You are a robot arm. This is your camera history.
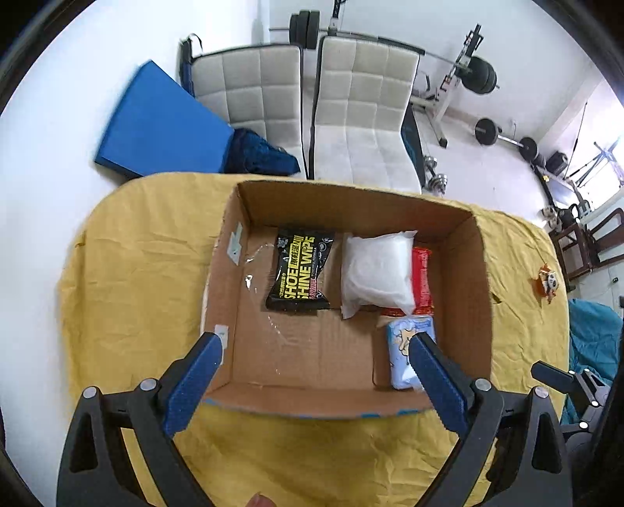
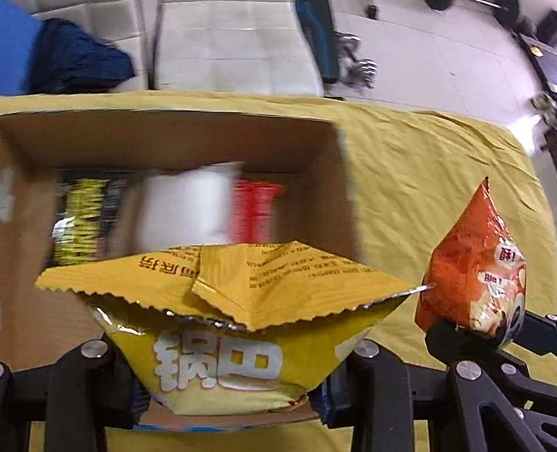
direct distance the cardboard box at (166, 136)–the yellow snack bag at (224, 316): 285mm.
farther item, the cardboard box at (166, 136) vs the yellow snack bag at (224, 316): The cardboard box.
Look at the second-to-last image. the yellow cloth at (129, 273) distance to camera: 323mm.
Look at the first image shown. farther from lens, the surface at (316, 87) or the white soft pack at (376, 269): The surface at (316, 87).
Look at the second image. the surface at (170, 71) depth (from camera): 784mm.
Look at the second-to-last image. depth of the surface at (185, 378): 72mm.
